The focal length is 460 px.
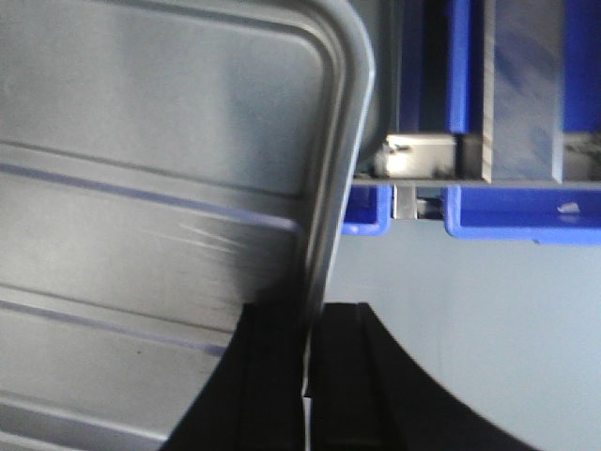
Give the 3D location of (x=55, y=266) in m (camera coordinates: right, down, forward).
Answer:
(-0.070, 0.017, 0.135)

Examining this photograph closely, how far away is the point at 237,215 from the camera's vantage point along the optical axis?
12.4 centimetres

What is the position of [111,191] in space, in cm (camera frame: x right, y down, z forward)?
(-5.1, -0.5, 12.8)

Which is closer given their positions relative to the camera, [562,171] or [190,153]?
[190,153]

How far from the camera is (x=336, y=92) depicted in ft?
0.366

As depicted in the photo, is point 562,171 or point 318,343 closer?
point 318,343

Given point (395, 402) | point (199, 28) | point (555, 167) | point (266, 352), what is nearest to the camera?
point (395, 402)

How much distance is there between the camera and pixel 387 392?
0.242ft

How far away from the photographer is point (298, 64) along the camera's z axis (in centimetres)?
11.2

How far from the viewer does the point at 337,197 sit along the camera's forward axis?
0.112 metres

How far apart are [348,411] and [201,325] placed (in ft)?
0.217

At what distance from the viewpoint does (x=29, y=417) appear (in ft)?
0.490

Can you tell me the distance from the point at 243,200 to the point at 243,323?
34 millimetres

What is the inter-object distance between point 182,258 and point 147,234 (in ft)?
0.039

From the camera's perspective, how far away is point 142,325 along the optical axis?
0.137 meters

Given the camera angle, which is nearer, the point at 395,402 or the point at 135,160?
the point at 395,402

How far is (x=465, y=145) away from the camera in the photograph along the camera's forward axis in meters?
0.237

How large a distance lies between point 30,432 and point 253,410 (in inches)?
4.56

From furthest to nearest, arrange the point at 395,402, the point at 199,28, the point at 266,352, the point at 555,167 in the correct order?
the point at 555,167
the point at 199,28
the point at 266,352
the point at 395,402

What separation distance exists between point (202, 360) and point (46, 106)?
8.2 cm

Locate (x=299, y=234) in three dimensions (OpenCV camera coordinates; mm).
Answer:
(0, 7, 120)

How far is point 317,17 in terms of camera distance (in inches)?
4.16

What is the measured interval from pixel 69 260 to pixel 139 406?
0.164ft
